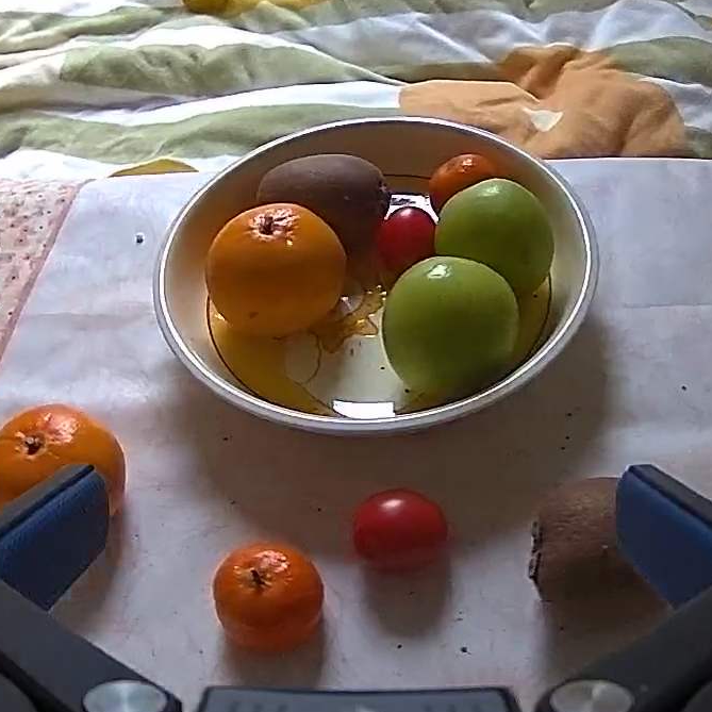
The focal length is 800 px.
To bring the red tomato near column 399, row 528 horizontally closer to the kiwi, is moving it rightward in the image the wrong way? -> no
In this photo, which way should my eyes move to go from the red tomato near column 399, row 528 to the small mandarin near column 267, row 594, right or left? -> left
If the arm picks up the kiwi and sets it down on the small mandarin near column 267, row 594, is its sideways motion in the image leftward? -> yes
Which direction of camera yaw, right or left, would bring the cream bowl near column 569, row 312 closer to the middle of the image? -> right
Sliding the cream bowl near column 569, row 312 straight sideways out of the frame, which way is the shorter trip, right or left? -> right
